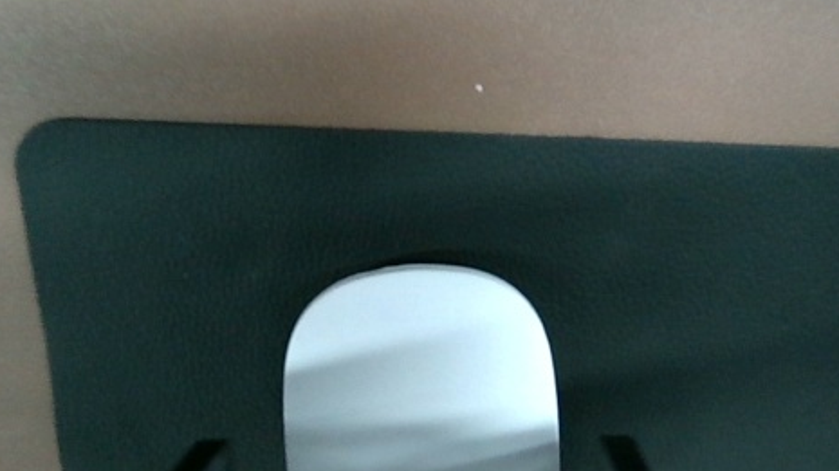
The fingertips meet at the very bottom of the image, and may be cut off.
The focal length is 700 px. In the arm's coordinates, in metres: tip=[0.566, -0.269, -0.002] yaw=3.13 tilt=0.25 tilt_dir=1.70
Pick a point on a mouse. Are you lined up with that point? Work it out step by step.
Mouse: at (423, 424)
Spot straight below the gripper: (418, 458)
Gap right in the picture ≈ 0.003 m
Gap up in the picture ≈ 0.021 m
Picture right, in the arm's axes = (cos(yaw), sin(yaw)) = (cos(3.13), sin(3.13)) = (-1.000, 0.012)
Picture up, in the arm's axes = (-sin(yaw), cos(yaw)) = (-0.012, -1.000)
Move = gap right × picture right + gap up × picture up = 0.003 × (-1.000, 0.012) + 0.021 × (-0.012, -1.000) = (-0.003, -0.021) m
Target = tip + move = (0.566, -0.269) + (-0.003, -0.021) = (0.563, -0.290) m
Length of the move = √((-0.003)² + (-0.021)²) = 0.021 m
Lined up (within 0.02 m)? 0.021 ≥ 0.02, so no
